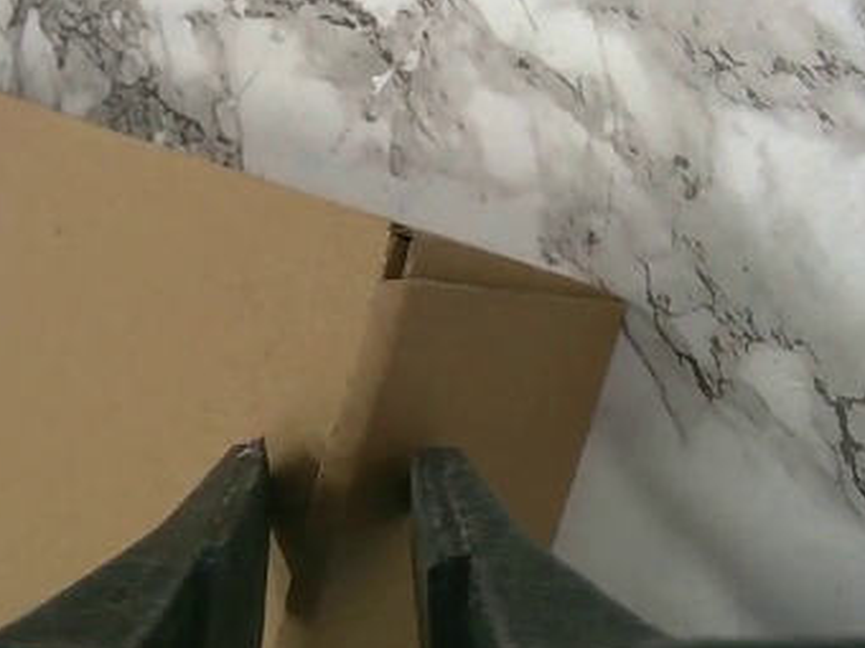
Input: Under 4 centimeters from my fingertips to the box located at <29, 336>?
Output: no
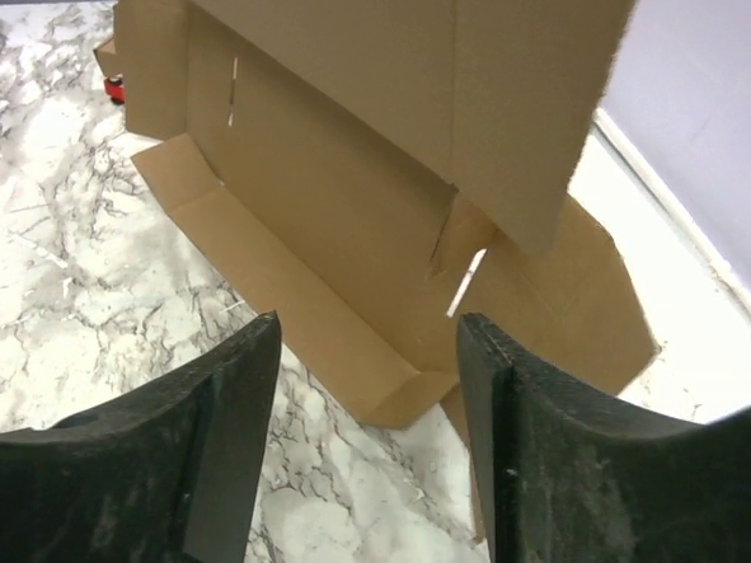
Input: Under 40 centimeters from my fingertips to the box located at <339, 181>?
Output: yes
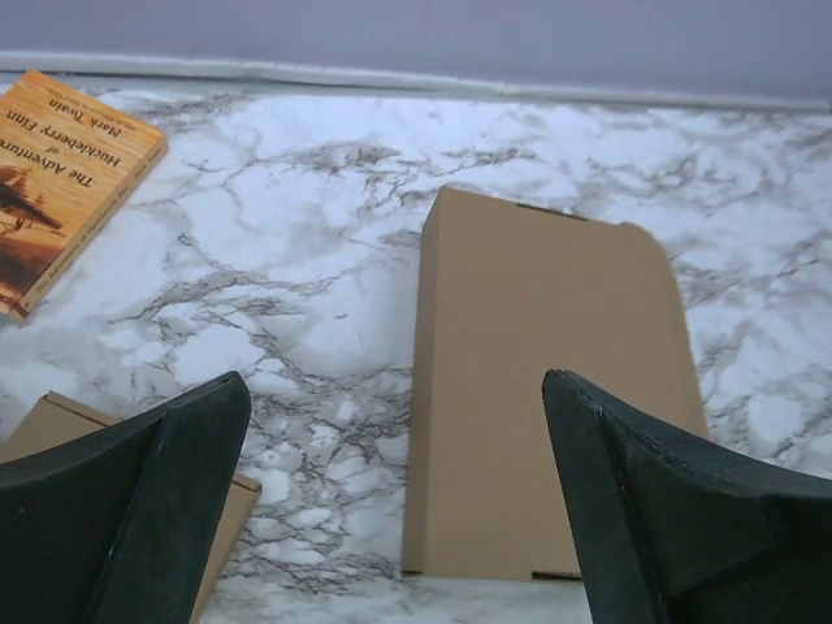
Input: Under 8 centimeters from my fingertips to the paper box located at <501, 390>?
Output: no
